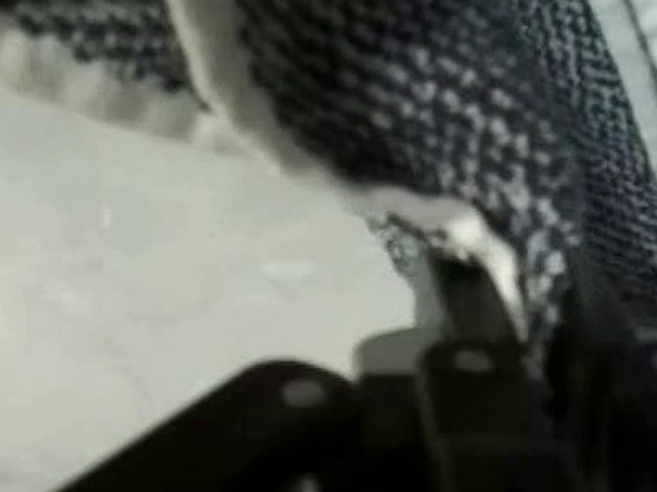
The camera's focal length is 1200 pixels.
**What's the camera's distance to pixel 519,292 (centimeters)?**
15.9 centimeters

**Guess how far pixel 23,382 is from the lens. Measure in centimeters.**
33.6 centimeters

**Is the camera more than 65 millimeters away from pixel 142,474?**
yes

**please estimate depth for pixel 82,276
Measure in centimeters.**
31.1 centimeters

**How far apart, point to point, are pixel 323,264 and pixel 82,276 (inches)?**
2.5 inches

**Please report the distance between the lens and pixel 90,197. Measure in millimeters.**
295 millimeters

